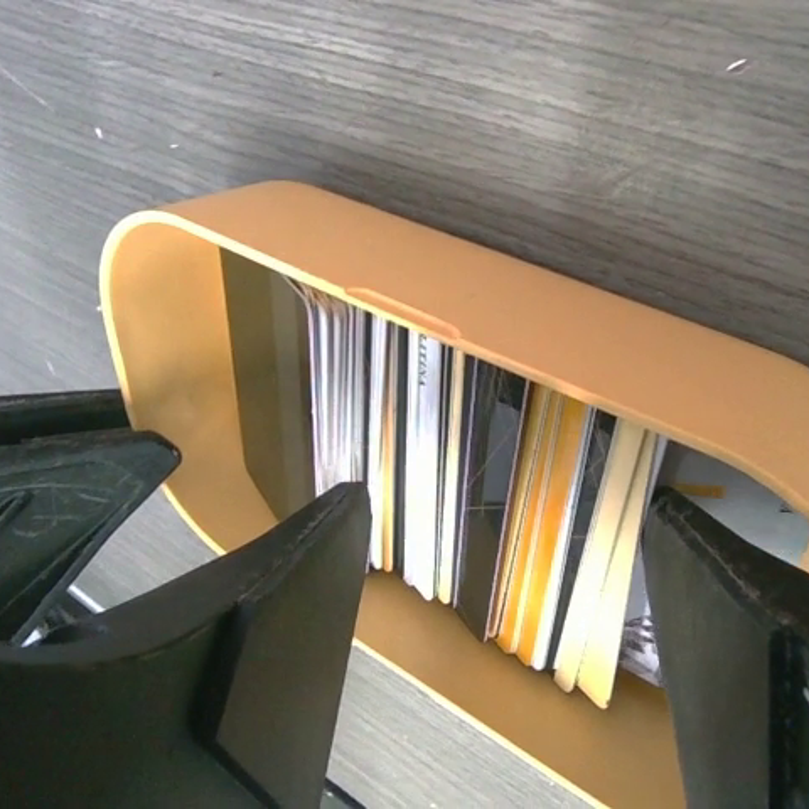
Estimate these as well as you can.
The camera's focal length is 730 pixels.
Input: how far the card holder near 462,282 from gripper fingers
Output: 4.5 cm
